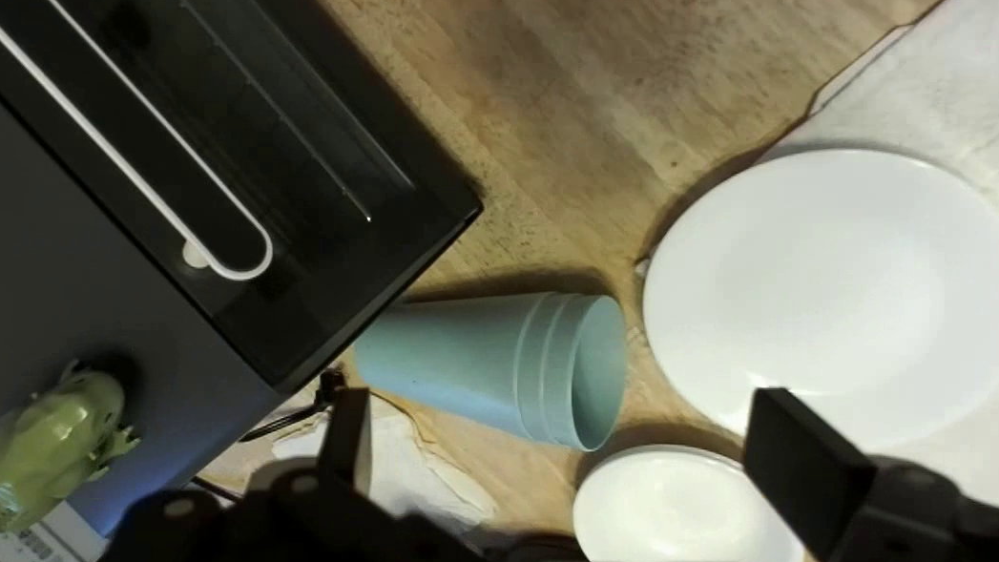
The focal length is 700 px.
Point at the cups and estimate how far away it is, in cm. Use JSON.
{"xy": [464, 366], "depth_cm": 40.0}
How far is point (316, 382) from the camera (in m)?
0.561
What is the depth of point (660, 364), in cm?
41.3
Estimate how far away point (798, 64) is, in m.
0.329
